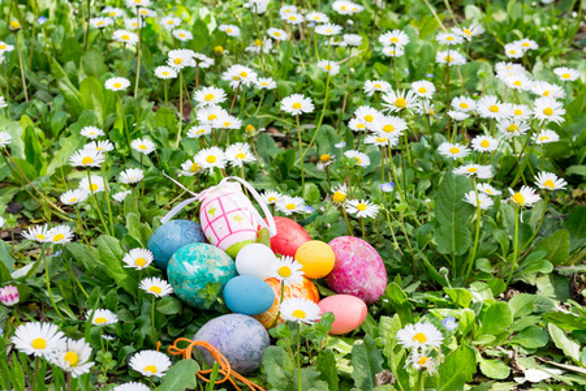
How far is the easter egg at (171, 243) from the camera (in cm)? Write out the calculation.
Edges: (153, 261), (201, 228)
Actual size ~ 20.7 cm
Apparent size = sqrt((201 - 153)**2 + (261 - 228)**2) = 58 px
Focal length ~ 620 px
Depth = focal length * actual size / apparent size = 620 * 20.7 / 58 = 221.3 cm
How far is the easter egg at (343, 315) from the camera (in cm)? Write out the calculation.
Edges: (319, 307), (367, 307)
Actual size ~ 16.1 cm
Apparent size = 367 - 319 = 48 px
Depth = focal length * actual size / apparent size = 620 * 16.1 / 48 = 208.0 cm
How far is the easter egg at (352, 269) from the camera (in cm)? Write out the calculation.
Edges: (356, 237), (356, 297)
Actual size ~ 21.5 cm
Apparent size = 297 - 237 = 60 px
Depth = focal length * actual size / apparent size = 620 * 21.5 / 60 = 222.2 cm
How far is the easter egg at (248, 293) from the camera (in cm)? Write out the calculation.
Edges: (222, 295), (275, 295)
Actual size ~ 16.7 cm
Apparent size = 275 - 222 = 53 px
Depth = focal length * actual size / apparent size = 620 * 16.7 / 53 = 195.4 cm
